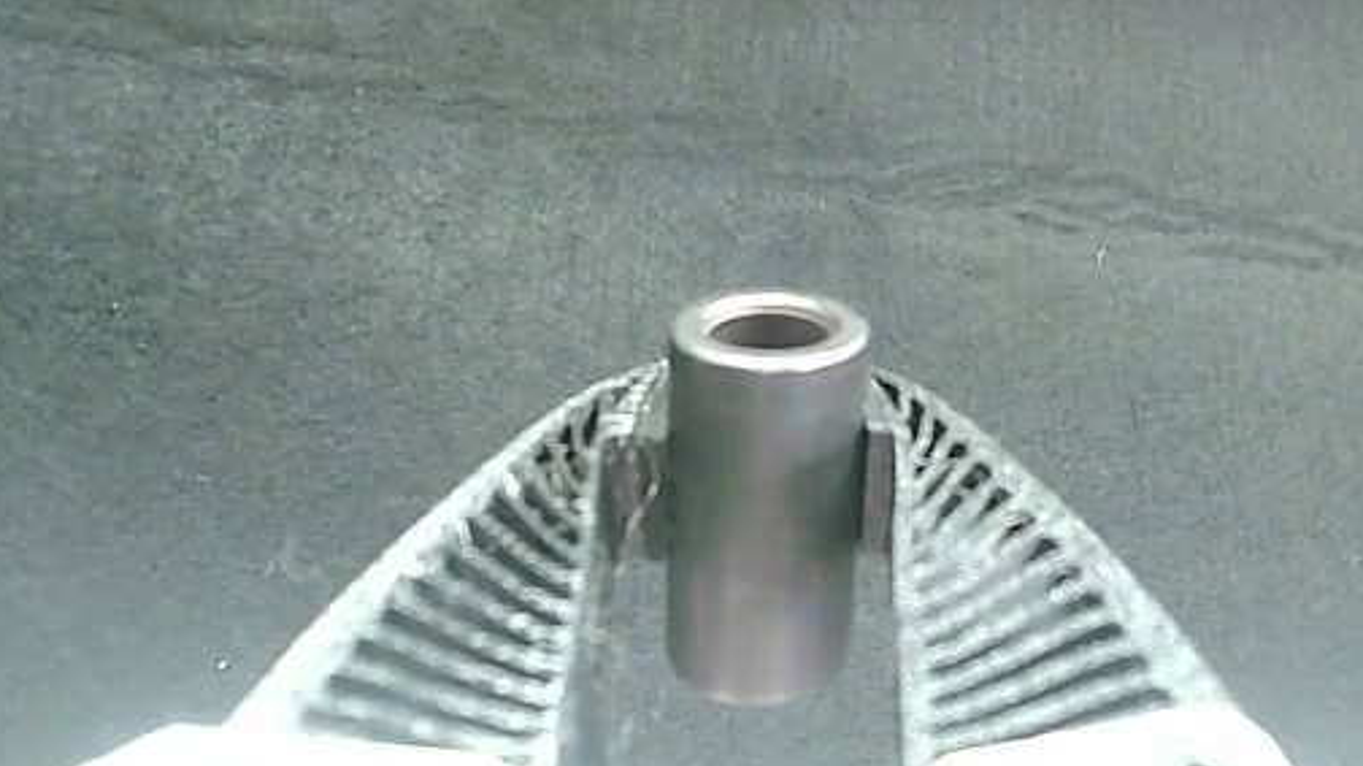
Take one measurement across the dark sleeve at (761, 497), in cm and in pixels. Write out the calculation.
Actual size ≈ 2.1 cm
Endpoints: (659, 491), (864, 505)
Size in pixels = √((864 − 659)² + (505 − 491)²) = 205 px
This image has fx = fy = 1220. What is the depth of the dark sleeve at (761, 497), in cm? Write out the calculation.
Distance from the camera = focal length × actual size / size in pixels = 1220 × 2.1 / 205 = 12.5 cm
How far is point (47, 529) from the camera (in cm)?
21.2
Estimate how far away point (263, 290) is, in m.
0.24
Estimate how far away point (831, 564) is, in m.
0.12
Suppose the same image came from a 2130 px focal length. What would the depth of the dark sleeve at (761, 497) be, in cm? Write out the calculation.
Distance from the camera = focal length × actual size / size in pixels = 2130 × 2.1 / 205 = 21.8 cm
